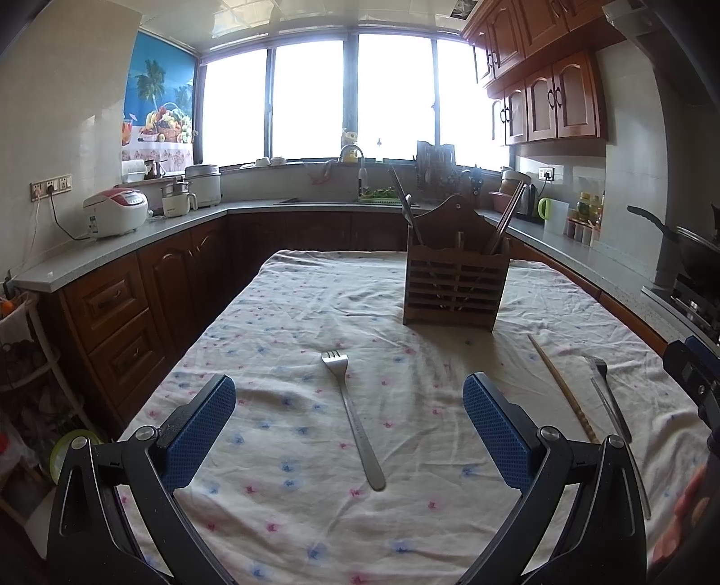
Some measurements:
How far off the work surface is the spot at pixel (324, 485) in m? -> 0.000 metres
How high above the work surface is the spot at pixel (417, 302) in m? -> 0.033 metres
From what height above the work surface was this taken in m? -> 0.200 metres
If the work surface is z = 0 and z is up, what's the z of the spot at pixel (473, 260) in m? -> 0.102 metres
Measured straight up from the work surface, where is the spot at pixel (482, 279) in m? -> 0.075 metres
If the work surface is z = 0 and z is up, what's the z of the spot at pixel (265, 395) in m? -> 0.000 metres
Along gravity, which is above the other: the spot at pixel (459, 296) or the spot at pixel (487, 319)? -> the spot at pixel (459, 296)
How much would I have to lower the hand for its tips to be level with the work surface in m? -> 0.114 metres
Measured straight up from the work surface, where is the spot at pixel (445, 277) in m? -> 0.074 metres
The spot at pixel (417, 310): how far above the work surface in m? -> 0.019 metres
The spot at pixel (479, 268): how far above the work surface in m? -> 0.091 metres
